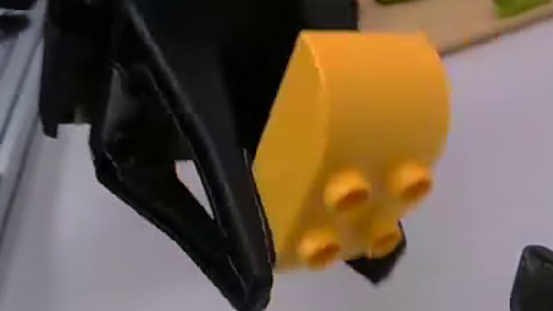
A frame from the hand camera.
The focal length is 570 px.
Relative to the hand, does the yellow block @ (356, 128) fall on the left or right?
right

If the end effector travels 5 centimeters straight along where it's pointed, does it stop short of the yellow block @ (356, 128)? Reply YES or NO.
NO.

